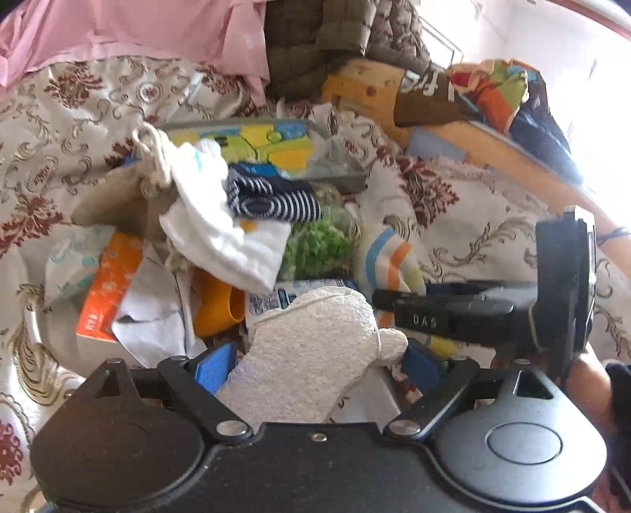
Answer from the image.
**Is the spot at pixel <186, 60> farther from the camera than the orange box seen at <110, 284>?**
Yes.

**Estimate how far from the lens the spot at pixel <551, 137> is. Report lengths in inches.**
13.9 in.

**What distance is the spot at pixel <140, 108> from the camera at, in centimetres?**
45.0 cm.

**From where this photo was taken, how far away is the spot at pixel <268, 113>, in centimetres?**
68.4 cm.

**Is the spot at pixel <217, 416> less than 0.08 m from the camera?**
Yes.

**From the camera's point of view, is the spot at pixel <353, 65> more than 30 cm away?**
Yes.

